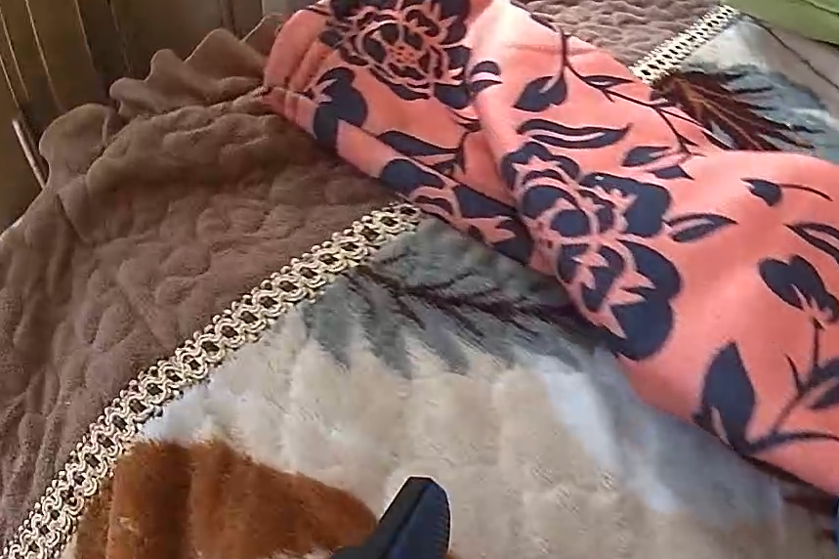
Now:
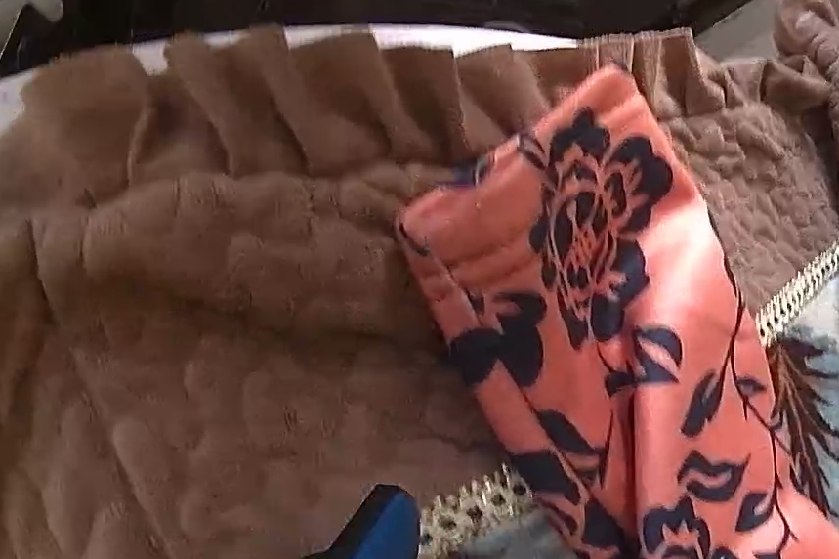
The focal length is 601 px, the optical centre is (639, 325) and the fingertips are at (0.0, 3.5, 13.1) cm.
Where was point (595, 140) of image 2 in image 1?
out of view
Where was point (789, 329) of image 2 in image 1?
[684, 66]
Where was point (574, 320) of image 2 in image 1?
[406, 89]
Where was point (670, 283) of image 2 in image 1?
[487, 44]
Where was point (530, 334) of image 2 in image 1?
[350, 91]
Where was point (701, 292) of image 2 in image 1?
[515, 35]
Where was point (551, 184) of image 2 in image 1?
[343, 23]
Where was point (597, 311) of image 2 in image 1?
[441, 90]
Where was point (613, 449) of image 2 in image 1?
[469, 149]
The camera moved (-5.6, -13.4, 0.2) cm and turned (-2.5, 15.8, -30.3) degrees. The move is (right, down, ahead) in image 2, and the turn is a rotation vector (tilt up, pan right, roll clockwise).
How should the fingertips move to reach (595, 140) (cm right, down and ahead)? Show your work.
Match in image 1: out of view, so can't triangulate
Depth by eye ≈ 16.8 cm
Right of the camera ≈ -1.3 cm
Down from the camera ≈ -5.4 cm
From the fingertips = (right, down, depth) − fingertips = (-1.3, -5.4, 16.8) − (0.0, 3.5, 13.1) = (-1.3, -8.9, 3.7) cm
Would closing now pinch that exact spot? no
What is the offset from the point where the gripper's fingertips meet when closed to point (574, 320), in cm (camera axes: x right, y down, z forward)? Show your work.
Match in image 1: (406, 89)
Lens distortion: too large to triangulate
Depth by eye ≈ 16.0 cm
Right of the camera = (x − centre x) × depth ÷ focal length = (574 − 639) × 16.0 ÷ 601 = -1.7 cm
Down from the camera = (y − centre y) × depth ÷ focal length = (320 − 325) × 16.0 ÷ 601 = -0.1 cm
From the fingertips = (right, down, depth) − fingertips = (-1.7, -0.1, 16.0) − (0.0, 3.5, 13.1) = (-1.7, -3.6, 2.9) cm
Would closing now pinch that exact spot? no
